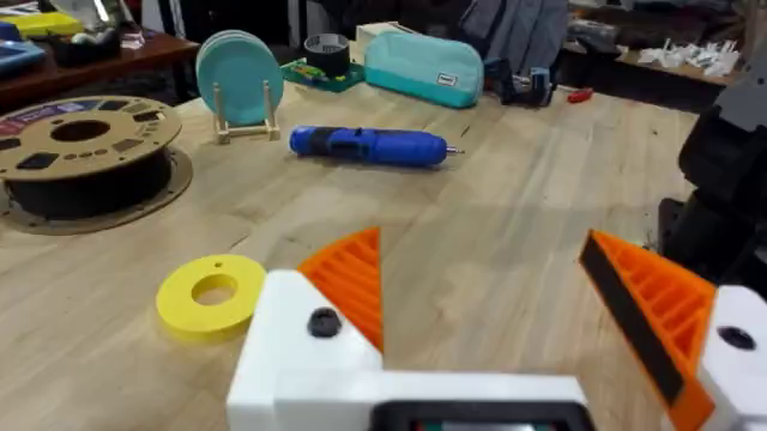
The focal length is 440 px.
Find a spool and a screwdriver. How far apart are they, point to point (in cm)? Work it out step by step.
Spool: pixel (82, 151), depth ≈ 43.0 cm
Screwdriver: pixel (369, 145), depth ≈ 55.6 cm
Offset across the image ≈ 28.2 cm
Depth offset = 55.6 - 43.0 = 12.6 cm
Straight-line distance = sqrt(offset across the image^2 + depth offset^2) = sqrt(28.2^2 + 12.6^2) = 30.9 cm
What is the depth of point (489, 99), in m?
0.802
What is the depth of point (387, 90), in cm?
81.1
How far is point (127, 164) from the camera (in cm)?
42.1
